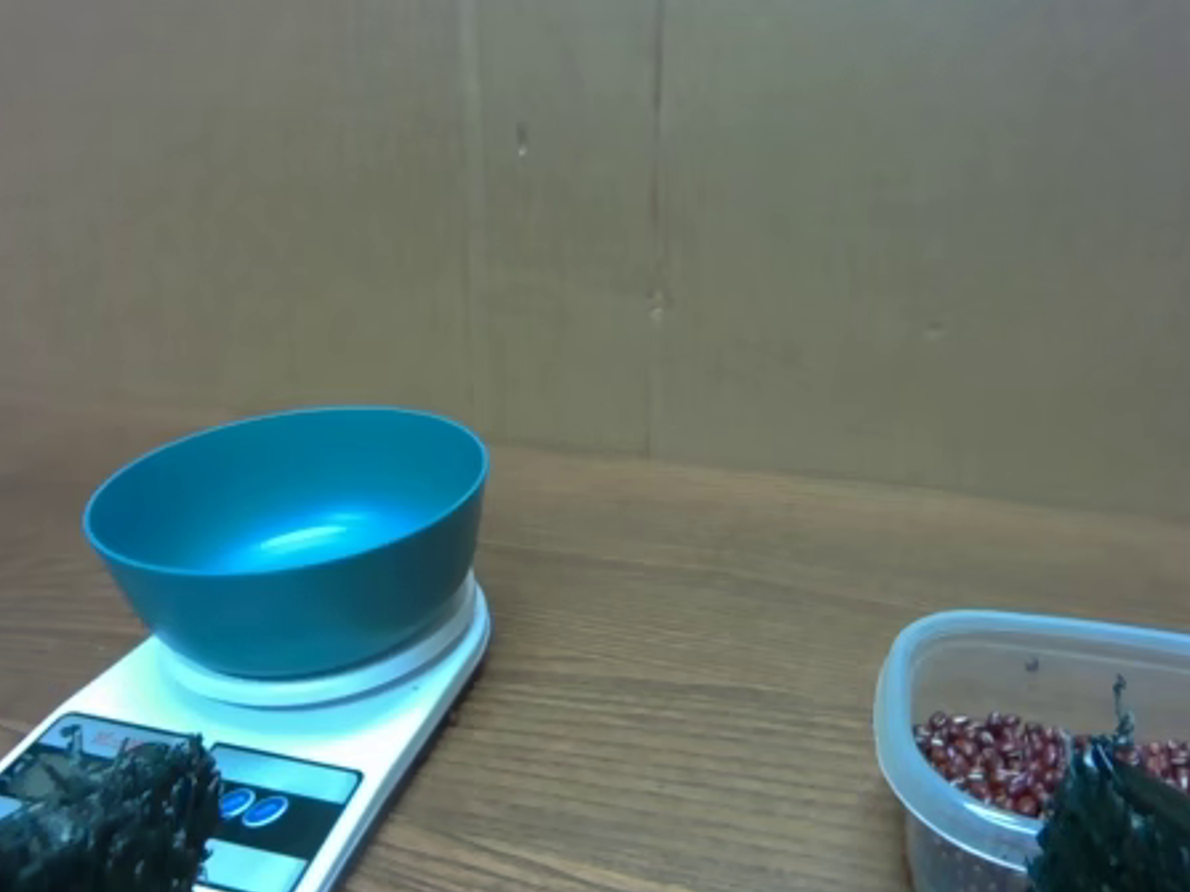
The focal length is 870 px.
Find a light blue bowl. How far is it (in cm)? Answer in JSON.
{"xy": [286, 531], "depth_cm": 44.7}
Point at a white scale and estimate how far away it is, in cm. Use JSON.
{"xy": [315, 741], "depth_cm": 34.2}
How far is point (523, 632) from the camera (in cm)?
45.1
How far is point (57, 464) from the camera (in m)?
0.646
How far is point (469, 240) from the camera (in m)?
0.638
